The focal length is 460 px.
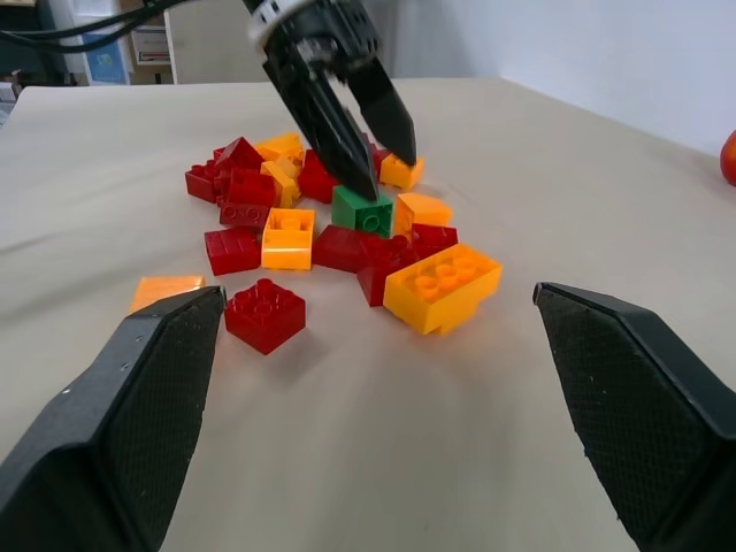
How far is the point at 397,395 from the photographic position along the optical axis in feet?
0.693

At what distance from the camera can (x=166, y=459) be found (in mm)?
69

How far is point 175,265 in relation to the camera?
0.284 meters

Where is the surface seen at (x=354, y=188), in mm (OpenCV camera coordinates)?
(-3, -51, 266)

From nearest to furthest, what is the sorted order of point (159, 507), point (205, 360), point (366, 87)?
point (159, 507) → point (205, 360) → point (366, 87)

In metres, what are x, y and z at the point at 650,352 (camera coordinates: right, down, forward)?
(0.043, 0.012, 0.067)

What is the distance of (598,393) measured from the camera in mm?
77

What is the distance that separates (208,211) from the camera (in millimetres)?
344

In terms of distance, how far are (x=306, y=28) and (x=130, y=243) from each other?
179mm

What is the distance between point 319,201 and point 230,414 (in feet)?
0.668

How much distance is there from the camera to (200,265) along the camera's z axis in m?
0.284

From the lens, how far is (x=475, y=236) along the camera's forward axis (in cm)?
35.1

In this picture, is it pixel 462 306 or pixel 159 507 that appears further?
pixel 462 306

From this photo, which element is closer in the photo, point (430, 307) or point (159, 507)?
point (159, 507)

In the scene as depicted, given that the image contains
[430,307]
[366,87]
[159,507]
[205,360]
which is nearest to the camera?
[159,507]

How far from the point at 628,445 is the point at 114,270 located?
0.284 metres

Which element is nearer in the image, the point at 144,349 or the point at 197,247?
the point at 144,349

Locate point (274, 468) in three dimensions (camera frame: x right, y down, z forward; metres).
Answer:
(-0.033, 0.075, 0.174)

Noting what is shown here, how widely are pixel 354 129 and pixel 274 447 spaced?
0.546 feet

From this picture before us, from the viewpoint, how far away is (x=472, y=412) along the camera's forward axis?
0.671 feet

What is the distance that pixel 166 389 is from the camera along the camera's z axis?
0.071 metres

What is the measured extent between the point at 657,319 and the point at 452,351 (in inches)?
6.63

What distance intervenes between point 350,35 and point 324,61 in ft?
0.073
